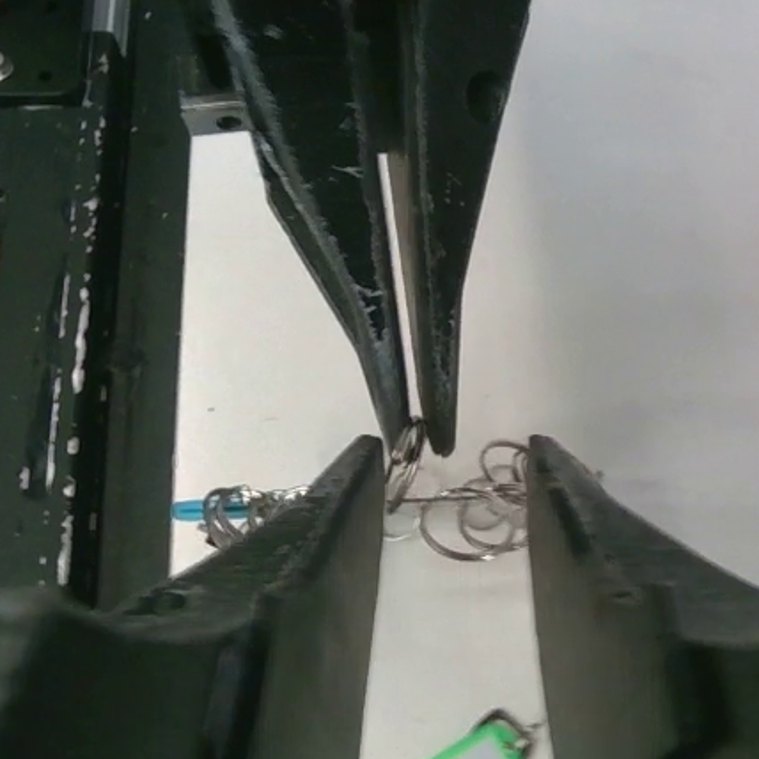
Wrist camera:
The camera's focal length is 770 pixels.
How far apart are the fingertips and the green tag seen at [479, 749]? 20 centimeters
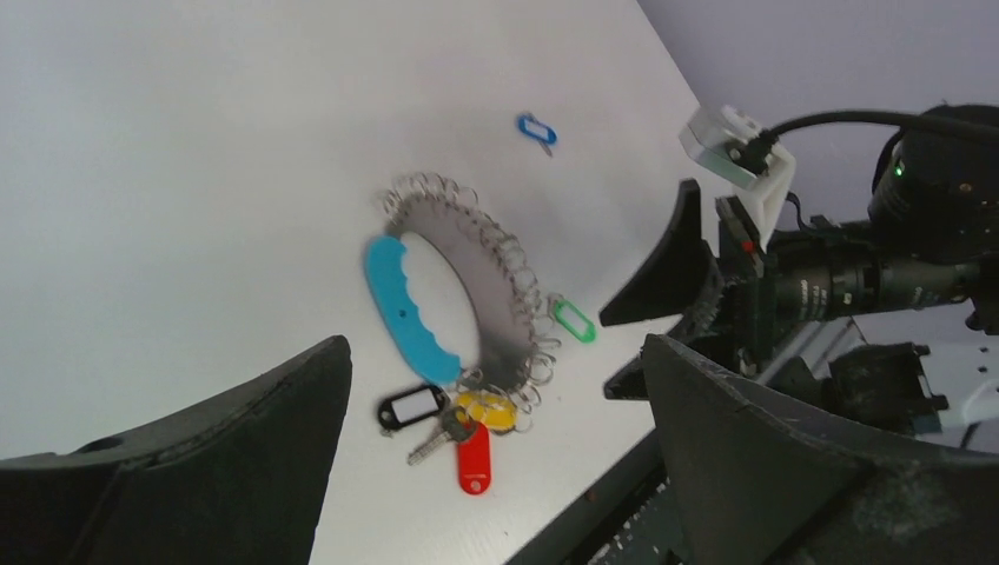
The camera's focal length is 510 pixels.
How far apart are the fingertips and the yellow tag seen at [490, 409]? 22 centimeters
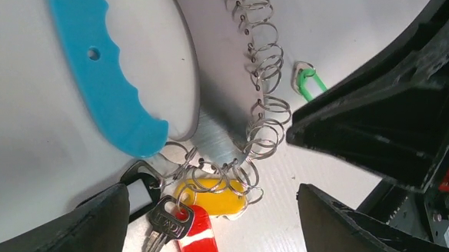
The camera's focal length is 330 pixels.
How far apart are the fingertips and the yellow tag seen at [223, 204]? 6 centimeters
